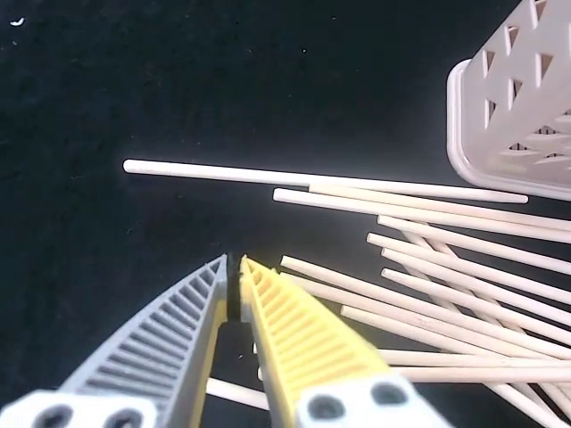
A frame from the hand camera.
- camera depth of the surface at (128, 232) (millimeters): 181
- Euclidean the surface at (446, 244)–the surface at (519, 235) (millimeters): 36
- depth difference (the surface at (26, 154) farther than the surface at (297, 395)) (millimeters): 105
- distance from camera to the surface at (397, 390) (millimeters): 79
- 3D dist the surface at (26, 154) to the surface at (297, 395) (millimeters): 170
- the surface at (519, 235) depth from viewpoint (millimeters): 195
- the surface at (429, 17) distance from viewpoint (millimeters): 232
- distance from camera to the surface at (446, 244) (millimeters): 193
